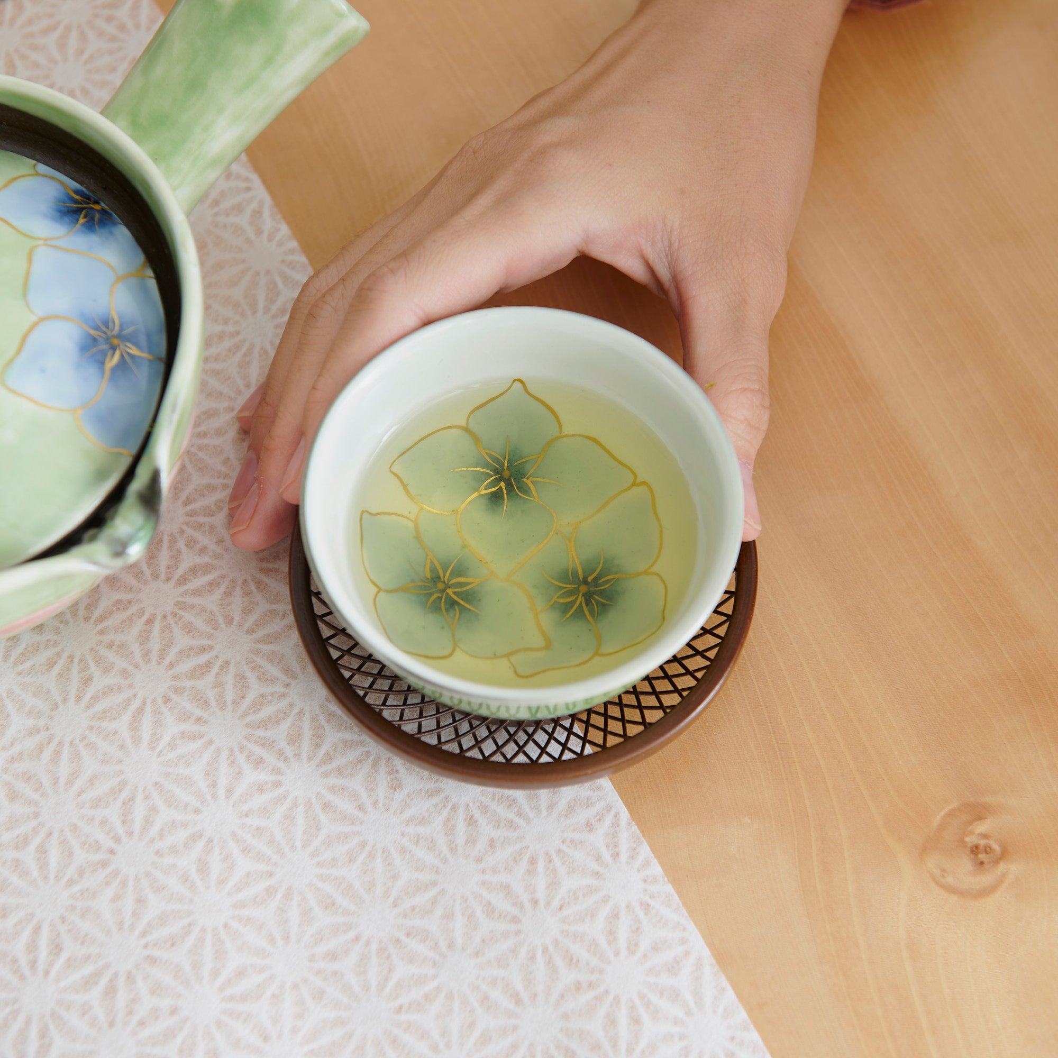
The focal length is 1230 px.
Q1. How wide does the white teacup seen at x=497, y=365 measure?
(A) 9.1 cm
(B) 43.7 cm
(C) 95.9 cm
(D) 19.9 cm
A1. (A)

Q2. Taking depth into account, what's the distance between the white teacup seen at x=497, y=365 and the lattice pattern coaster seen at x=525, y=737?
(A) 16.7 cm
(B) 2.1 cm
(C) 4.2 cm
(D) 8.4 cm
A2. (D)

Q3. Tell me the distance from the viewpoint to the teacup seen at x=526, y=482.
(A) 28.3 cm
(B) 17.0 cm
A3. (A)

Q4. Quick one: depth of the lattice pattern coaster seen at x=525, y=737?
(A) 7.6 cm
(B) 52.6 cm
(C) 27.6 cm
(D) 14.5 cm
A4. (C)

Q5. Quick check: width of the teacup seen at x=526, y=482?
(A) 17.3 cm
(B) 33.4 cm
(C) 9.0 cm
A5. (C)

